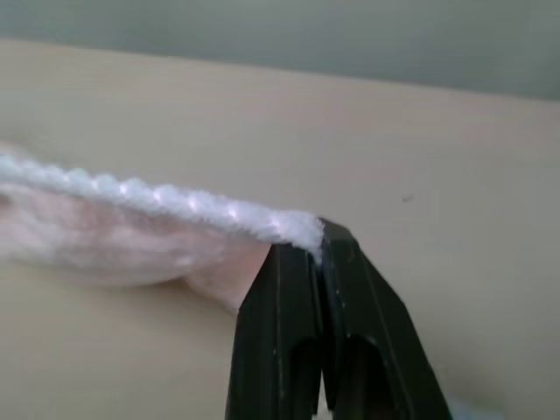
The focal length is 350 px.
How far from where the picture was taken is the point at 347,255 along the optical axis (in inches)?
2.82

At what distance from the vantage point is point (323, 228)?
7.9cm

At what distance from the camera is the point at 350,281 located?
66 mm

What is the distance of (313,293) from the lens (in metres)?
0.07

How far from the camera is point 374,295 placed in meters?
0.07

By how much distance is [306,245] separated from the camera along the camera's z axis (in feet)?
0.25
